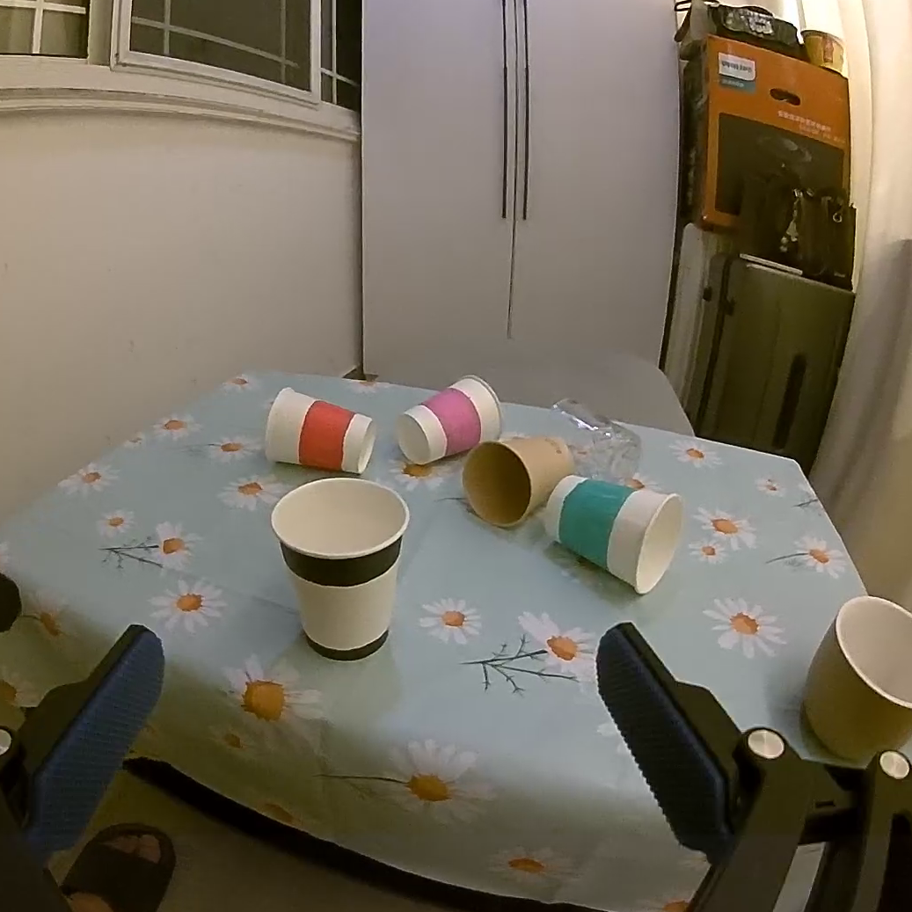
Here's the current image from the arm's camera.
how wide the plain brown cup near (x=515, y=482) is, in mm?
About 91 mm across.

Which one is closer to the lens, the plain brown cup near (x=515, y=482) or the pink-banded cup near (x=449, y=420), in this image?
The plain brown cup, by the look of it.

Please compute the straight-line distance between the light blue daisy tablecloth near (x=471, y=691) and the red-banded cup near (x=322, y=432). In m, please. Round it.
About 0.28 m, straight-line.

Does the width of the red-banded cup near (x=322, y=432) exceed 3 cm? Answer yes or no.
Yes.

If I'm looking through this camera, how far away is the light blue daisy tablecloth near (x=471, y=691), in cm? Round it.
Around 29 cm.

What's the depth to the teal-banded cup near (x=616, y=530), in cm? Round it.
Roughly 34 cm.

